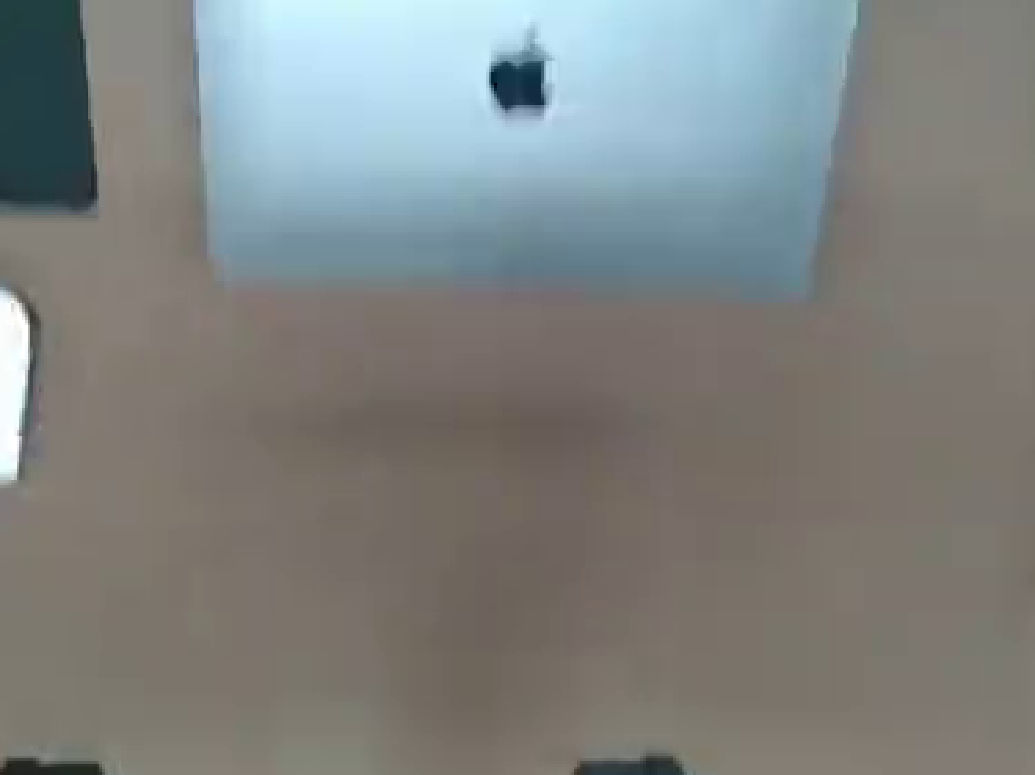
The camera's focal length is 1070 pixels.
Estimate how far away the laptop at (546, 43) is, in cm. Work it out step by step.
Actual span ≈ 30.3 cm
Opposite edges: (198, 31), (849, 54)
Span in the image = sqrt((849 - 198)^2 + (54 - 31)^2) = 651 px
Distance = focal length * actual span / span in the image = 1070 * 30.3 / 651 = 49.8 cm
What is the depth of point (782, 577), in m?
0.615
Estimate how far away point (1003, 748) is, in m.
0.657
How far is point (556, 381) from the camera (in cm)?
57.2
